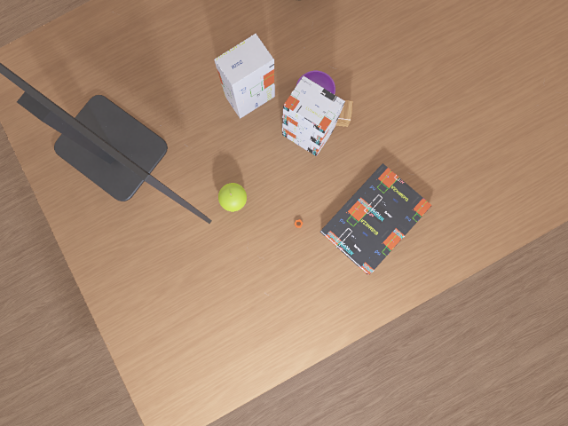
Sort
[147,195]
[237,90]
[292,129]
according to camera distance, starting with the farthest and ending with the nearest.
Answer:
[147,195], [292,129], [237,90]

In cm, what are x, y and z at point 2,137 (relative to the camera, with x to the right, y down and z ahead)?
(-109.6, -29.6, 154.1)

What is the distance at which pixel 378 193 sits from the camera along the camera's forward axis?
87.9 centimetres

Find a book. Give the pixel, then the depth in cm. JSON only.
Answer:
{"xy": [375, 219], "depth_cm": 87.1}

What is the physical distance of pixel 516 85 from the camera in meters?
0.94

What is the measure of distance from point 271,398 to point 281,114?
1004 mm

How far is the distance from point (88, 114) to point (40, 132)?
121 millimetres

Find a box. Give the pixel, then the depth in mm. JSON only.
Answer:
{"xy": [247, 75], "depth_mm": 759}

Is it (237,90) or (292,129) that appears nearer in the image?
(237,90)

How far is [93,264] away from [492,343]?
1.33 m

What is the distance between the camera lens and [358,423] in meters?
1.43

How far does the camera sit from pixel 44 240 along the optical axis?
1490 mm

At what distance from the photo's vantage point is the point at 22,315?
1452mm

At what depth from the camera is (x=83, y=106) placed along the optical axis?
35.87 inches

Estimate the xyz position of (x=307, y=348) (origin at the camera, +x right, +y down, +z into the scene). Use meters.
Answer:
(0.048, 0.281, 0.859)

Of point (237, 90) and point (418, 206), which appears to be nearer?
point (237, 90)

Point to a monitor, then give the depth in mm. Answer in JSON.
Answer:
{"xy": [98, 121], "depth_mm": 907}

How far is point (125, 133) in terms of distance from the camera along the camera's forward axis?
2.967 ft

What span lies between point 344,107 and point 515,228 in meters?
0.44

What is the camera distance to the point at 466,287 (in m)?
1.50
